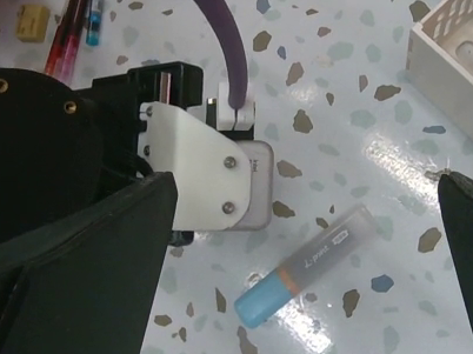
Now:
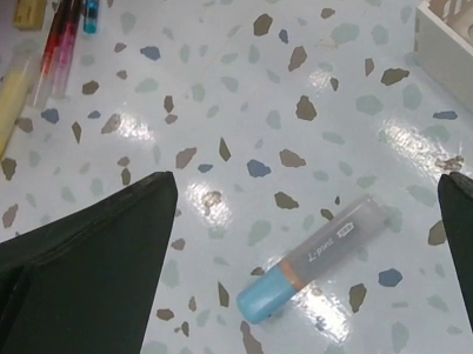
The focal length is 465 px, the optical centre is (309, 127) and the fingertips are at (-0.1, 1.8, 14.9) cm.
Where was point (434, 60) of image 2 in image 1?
[425, 78]
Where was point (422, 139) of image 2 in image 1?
[413, 151]
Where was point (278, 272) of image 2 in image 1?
[275, 278]
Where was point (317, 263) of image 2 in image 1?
[312, 269]
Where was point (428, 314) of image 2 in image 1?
[418, 318]
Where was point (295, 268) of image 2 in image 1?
[292, 274]
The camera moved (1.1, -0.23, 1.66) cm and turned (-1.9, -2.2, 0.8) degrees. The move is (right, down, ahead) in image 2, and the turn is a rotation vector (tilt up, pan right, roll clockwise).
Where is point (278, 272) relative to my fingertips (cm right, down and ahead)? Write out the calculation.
In image 1: (275, 278)
Lens distortion: small
With the camera's turn undone = (275, 278) rotated by (1.9, 2.2, -0.8) degrees = (295, 261)
Parallax in x = 295 - 278 = 17 px
Pixels from centre = 295 - 309 = -14 px
Depth = (focal length · move right - pixels from centre · move ahead) / parallax = (465 · 1.1 - (-14) · 1.66) / 17 = (511.5 - (-23.24)) / 17 = 534.74 / 17 = 31.5 cm
Right of the camera = (x - centre x) · depth / focal length = (278 - 309) · 31.5 / 465 = -2.1 cm
Down from the camera = (y - centre y) · depth / focal length = (272 - 127) · 31.5 / 465 = 9.8 cm
From the fingertips = (right, down, depth) - fingertips = (-2.1, 9.8, 31.5) - (-0.1, 1.8, 14.9) = (-2.0, 8.0, 16.6) cm
Between the fingers? no
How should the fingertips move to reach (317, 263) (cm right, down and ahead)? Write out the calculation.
In image 1: (312, 269)
Lens distortion: small
With the camera's turn undone = (312, 269) rotated by (1.9, 2.2, -0.8) degrees = (332, 252)
Parallax in x = 332 - 317 = 15 px
Pixels from centre = 332 - 309 = 23 px
Depth = (focal length · move right - pixels from centre · move ahead) / parallax = (465 · 1.1 - 23 · 1.66) / 15 = (511.5 - 38.18) / 15 = 473.32 / 15 = 31.6 cm
Right of the camera = (x - centre x) · depth / focal length = (317 - 309) · 31.6 / 465 = 0.5 cm
Down from the camera = (y - centre y) · depth / focal length = (263 - 127) · 31.6 / 465 = 9.2 cm
From the fingertips = (right, down, depth) - fingertips = (0.5, 9.2, 31.6) - (-0.1, 1.8, 14.9) = (0.6, 7.4, 16.7) cm
Between the fingers? no
